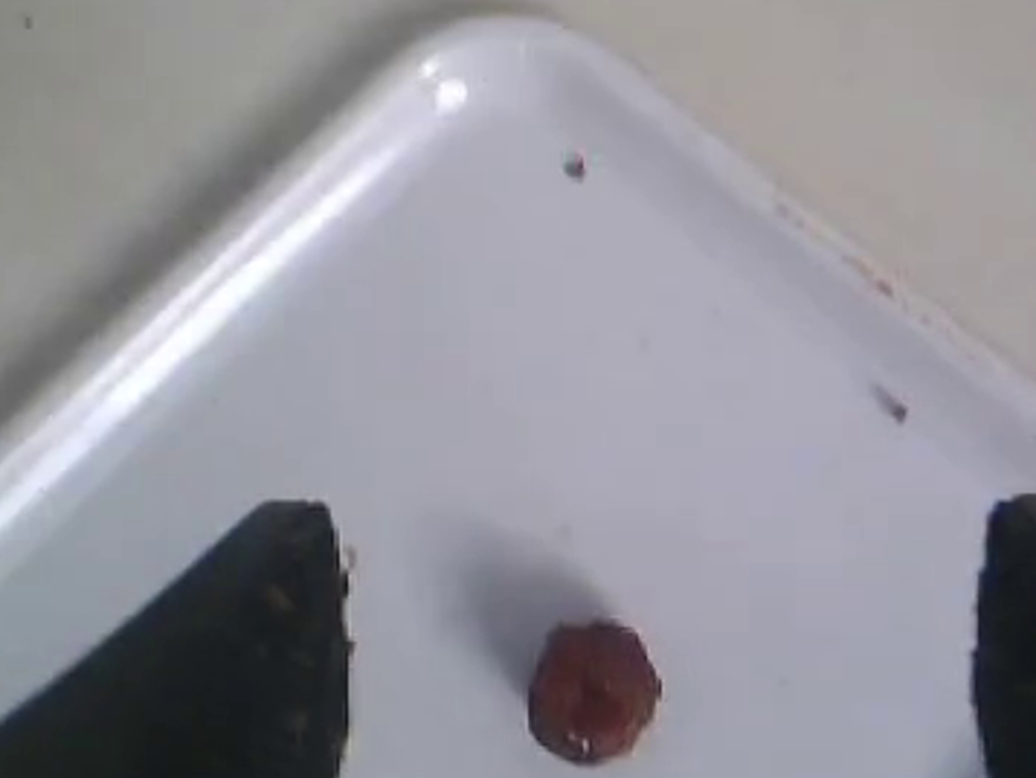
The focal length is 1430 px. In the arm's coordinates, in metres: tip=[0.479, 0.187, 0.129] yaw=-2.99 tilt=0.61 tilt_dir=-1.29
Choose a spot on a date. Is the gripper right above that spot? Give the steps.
Date: pixel (596, 692)
Where the gripper would land: (711, 584)
Error right in the picture ≈ -0.019 m
Error up in the picture ≈ -0.018 m
Picture right, in the arm's axes = (cos(yaw), sin(yaw)) = (cos(-2.99), sin(-2.99)) = (-0.989, -0.151)
Picture up, in the arm's axes = (-sin(yaw), cos(yaw)) = (0.151, -0.989)
Move = error right × picture right + error up × picture up = -0.019 × (-0.989, -0.151) + (-0.018) × (0.151, -0.989) = (0.016, 0.021) m
New position = tip + move = (0.479, 0.187) + (0.016, 0.021) = (0.495, 0.208) m
Length of the move = √(0.016² + 0.021²) = 0.026 m
Lined up (within 0.02 m)? 0.026 ≥ 0.02, so no
